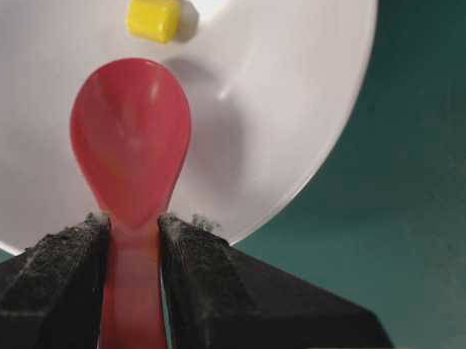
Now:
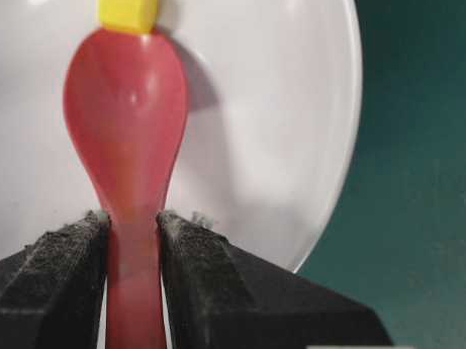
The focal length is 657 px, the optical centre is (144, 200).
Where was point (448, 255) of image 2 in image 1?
out of view
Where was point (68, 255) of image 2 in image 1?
on the gripper
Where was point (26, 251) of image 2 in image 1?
on the gripper
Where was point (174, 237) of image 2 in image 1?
on the gripper
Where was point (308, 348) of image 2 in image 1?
on the gripper
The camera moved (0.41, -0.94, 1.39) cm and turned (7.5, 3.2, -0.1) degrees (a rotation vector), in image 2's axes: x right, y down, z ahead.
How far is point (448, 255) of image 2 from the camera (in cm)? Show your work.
In image 1: out of view, so can't triangulate
Depth by eye ≈ 20.3 cm
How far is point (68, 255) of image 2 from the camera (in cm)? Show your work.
In image 1: it moves with the camera, so can't triangulate
Depth by eye ≈ 11.6 cm
